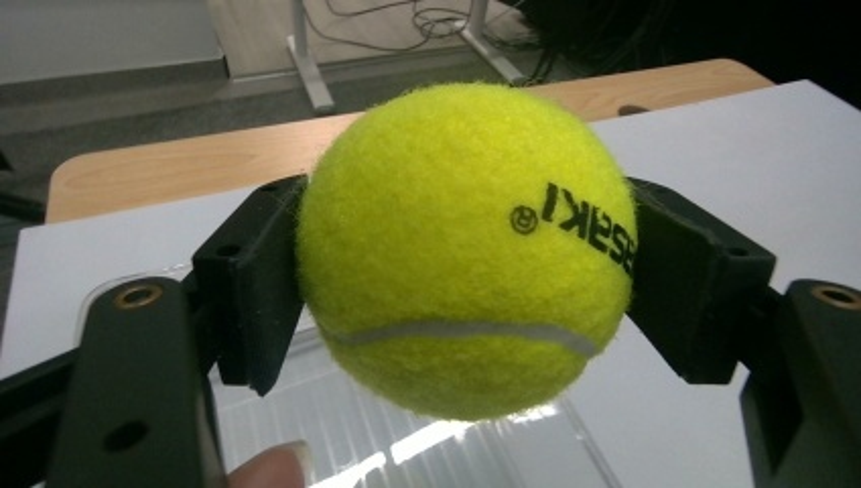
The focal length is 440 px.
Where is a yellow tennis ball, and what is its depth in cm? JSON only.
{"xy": [468, 232], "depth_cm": 7.5}
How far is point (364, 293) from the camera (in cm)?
8.1
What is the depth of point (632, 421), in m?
0.237
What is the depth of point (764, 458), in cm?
6.8
